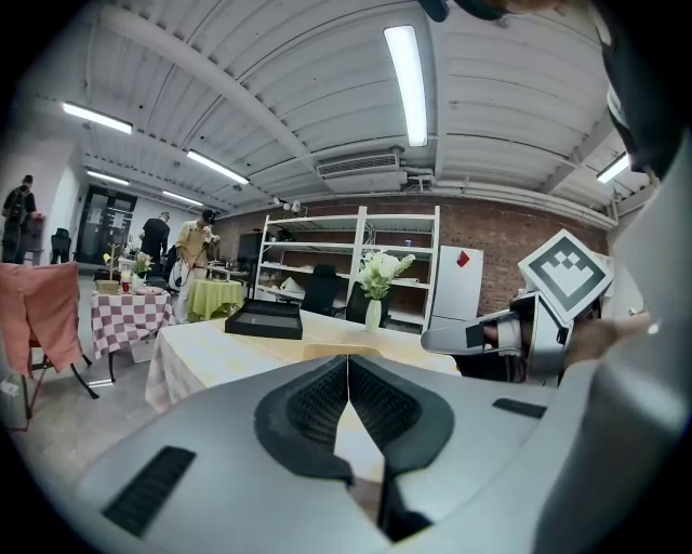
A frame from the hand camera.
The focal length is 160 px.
Query: Which one is less deep in the scene, point (412,207) or the container at (344,350)? Answer in a sentence.
Result: It looks like the container at (344,350) is nearer.
Query: What depth does the camera see point (262,165) at (centimetres)? Tell me briefly.
Result: About 254 centimetres.
Query: Tell me how far into the scene point (462,162) sits, measured from the camera. Report lengths in centimetres. Tell me briefly.
Result: Estimated at 177 centimetres.
Query: What's the camera depth reading for point (401,174) (centimetres)? Tell me briefly.
Result: Close to 202 centimetres.
